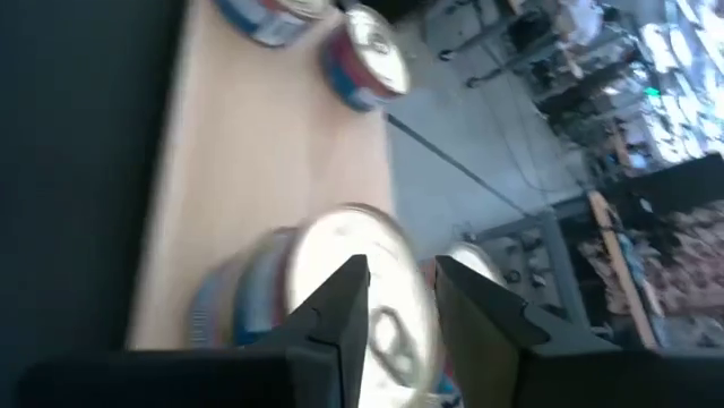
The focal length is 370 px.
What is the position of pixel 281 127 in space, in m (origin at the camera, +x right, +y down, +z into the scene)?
(-0.058, -0.054, 0.256)

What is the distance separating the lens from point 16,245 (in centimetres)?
16.7

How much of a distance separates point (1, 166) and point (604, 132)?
4.786 m

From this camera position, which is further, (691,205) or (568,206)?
(568,206)

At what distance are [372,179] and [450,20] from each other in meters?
3.936

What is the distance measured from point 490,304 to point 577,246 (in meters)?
2.705

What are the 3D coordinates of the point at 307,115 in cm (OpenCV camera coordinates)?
(-4.4, -6.9, 28.1)

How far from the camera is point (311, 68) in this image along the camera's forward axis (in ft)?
0.994

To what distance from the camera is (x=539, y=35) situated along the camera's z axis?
371.0 cm

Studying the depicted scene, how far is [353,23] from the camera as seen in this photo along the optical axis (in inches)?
11.57

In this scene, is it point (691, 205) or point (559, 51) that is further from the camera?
point (559, 51)

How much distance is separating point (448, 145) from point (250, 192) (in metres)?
2.733

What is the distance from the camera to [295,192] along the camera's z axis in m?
0.247

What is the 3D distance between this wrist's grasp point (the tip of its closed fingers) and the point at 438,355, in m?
0.079

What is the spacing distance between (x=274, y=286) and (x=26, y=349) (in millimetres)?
121

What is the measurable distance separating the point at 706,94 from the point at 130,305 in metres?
4.665

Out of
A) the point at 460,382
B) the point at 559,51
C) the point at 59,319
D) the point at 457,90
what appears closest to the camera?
the point at 460,382

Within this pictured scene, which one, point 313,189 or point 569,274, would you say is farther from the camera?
point 569,274

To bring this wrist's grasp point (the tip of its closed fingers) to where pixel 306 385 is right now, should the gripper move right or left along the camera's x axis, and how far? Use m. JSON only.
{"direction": "left", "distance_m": 0.018}

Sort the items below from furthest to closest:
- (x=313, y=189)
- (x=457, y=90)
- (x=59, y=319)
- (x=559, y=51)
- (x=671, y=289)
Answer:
(x=559, y=51)
(x=457, y=90)
(x=671, y=289)
(x=313, y=189)
(x=59, y=319)

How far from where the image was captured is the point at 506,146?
389.7 cm

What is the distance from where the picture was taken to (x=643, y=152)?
380.9 cm

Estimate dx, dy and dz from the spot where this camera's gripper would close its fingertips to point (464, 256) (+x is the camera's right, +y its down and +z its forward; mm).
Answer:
(48, 12, 109)

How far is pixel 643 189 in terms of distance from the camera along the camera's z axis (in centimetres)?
217.5

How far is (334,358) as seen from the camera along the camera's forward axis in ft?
0.198

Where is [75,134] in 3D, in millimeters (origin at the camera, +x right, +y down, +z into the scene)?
(-158, -39, 198)

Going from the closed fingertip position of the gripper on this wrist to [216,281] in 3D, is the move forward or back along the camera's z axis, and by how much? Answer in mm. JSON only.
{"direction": "forward", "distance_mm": 59}
